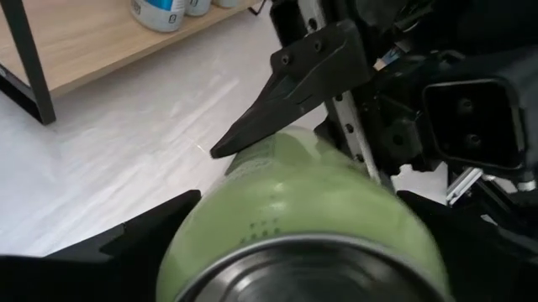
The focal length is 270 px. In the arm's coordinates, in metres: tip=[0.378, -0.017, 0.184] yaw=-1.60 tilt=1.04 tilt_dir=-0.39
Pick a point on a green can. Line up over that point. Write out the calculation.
Green can: at (357, 242)
Going straight down, the gripper lands at: (177, 275)
Error right in the picture ≈ -0.017 m (measured in the arm's xy plane; from this camera angle, the point appears right of the landing spot)
Error up in the picture ≈ -0.030 m (measured in the arm's xy plane; from this camera angle, the point appears above the landing spot)
Picture right, in the arm's axes = (cos(yaw), sin(yaw)) = (cos(-1.60), sin(-1.60)) = (-0.029, -1.000)
Picture up, in the arm's axes = (-sin(yaw), cos(yaw)) = (1.000, -0.029)
Move = error right × picture right + error up × picture up = -0.017 × (-0.029, -1.000) + (-0.030) × (1.000, -0.029) = (-0.030, 0.018) m
Goal = tip + move = (0.378, -0.017) + (-0.030, 0.018) = (0.348, 0.001) m
Distance to move = √((-0.030)² + 0.018²) = 0.035 m
Lined up to begin with (within 0.02 m)? 0.035 ≥ 0.02, so no
